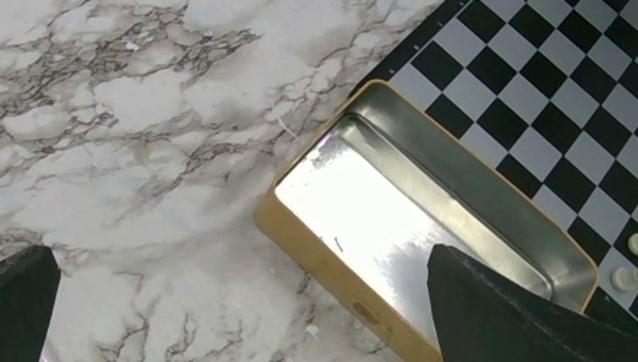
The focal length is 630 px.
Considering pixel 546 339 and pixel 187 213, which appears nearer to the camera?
pixel 546 339

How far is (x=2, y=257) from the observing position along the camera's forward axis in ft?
1.133

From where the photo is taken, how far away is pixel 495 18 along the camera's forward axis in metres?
0.502

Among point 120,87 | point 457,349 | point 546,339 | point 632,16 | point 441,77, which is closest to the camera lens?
point 546,339

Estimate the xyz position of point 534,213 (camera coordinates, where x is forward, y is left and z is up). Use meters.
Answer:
(0.409, -0.136, -0.021)

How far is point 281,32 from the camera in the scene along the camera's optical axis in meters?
0.459

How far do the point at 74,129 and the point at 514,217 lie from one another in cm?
29.0

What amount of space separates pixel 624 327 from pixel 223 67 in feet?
1.056

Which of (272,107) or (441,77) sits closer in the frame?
(272,107)

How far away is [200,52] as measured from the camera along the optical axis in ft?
1.420

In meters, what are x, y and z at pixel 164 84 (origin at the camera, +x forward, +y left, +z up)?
(0.416, 0.105, 0.065)

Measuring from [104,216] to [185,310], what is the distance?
75mm

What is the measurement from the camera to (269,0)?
1.530ft

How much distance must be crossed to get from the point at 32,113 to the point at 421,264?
0.269 m

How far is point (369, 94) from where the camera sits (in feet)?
1.372

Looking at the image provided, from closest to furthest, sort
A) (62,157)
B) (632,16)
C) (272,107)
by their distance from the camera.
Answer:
(62,157), (272,107), (632,16)

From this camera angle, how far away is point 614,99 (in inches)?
19.95

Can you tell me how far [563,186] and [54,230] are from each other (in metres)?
0.347

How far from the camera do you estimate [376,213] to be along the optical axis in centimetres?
42.3

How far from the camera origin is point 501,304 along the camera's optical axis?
10.7 centimetres

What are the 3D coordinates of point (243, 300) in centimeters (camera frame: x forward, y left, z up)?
(37.8, 4.6, -7.2)

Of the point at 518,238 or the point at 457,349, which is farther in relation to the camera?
the point at 518,238

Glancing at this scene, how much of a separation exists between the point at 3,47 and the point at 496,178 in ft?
1.083
